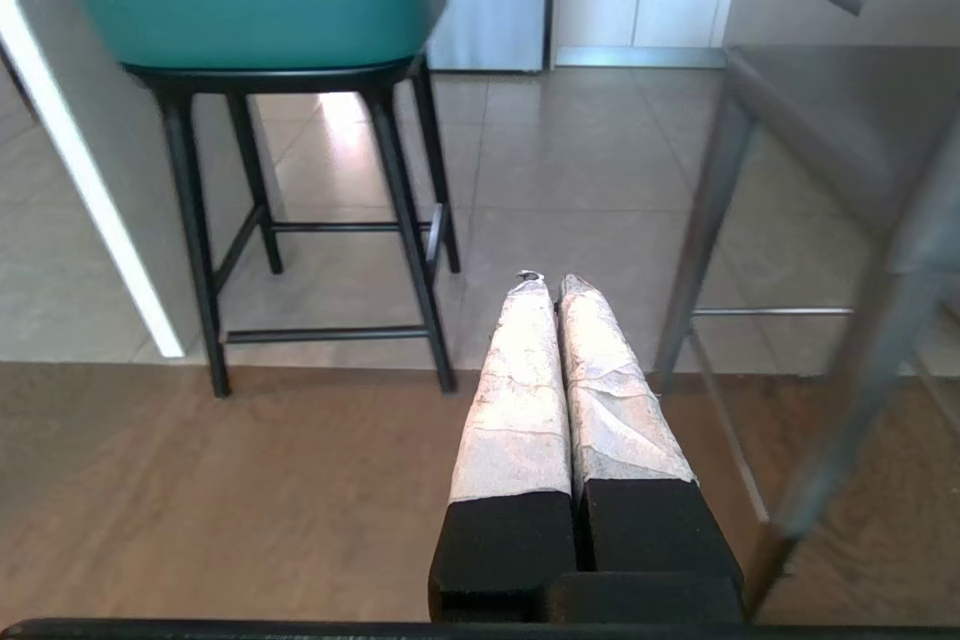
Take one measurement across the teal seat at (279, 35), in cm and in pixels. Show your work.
Real size: about 36.6 cm
Edge pixels: (100, 35), (428, 35)
Apparent size = 428 - 100 = 328 px
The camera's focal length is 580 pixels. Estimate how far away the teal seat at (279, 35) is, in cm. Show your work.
Depth = focal length * real size / apparent size = 580 * 36.6 / 328 = 64.7 cm
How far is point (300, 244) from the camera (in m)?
1.396
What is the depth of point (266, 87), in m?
0.681
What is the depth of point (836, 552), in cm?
80.8
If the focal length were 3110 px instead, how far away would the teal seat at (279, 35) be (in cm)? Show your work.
Depth = focal length * real size / apparent size = 3110 * 36.6 / 328 = 347.0 cm
